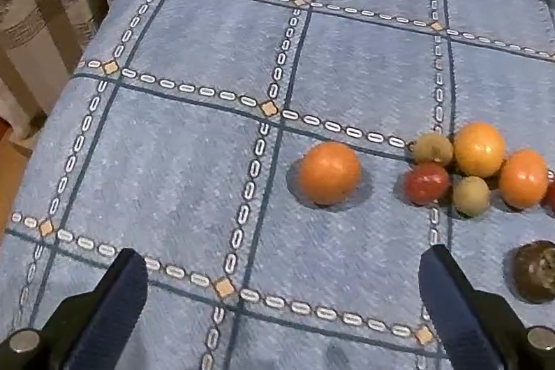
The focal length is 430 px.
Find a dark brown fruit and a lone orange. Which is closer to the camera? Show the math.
Dark brown fruit: pixel (538, 271), depth: about 23.1 cm
Lone orange: pixel (329, 172), depth: about 25.8 cm
Depths: 23.1 < 25.8
Closer: dark brown fruit
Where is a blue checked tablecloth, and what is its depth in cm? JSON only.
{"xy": [357, 68], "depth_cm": 33.3}
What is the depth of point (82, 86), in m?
0.301
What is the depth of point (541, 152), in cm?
29.5
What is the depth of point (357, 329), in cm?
23.5
